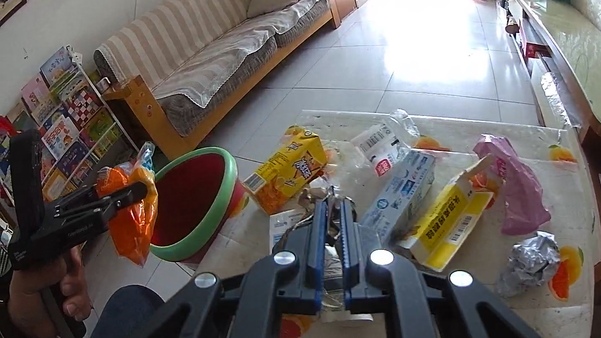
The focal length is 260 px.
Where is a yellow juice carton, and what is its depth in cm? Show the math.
Pixel: (289, 173)
Edges: (255, 201), (319, 137)
Size in pixels = sqrt((319 - 255)^2 + (201 - 137)^2) = 91 px
Real size ≈ 13.2 cm
Distance = focal length * real size / size in pixels = 260 * 13.2 / 91 = 37.7 cm
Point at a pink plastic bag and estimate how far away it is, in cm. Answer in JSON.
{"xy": [519, 186], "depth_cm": 24.6}
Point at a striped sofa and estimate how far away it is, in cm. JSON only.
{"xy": [234, 44], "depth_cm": 135.6}
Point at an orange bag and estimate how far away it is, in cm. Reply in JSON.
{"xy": [136, 211], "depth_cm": 19.1}
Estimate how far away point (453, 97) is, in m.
1.141
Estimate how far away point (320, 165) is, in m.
0.400
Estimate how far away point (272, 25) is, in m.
1.468
